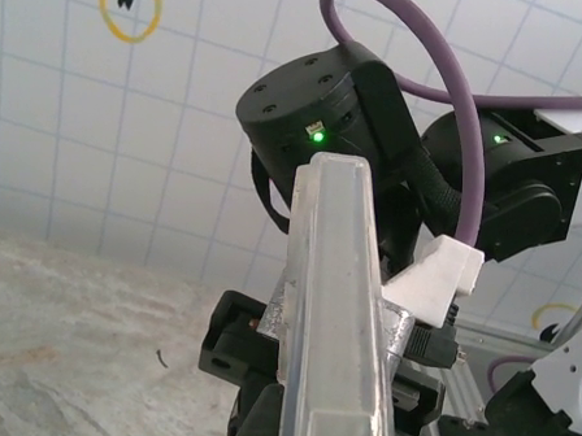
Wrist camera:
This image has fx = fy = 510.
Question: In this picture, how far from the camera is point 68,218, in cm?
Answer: 70 cm

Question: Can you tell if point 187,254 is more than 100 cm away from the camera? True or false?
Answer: false

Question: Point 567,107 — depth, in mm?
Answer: 287 mm

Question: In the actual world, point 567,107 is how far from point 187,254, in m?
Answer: 0.55 m

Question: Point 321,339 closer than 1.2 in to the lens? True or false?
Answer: false

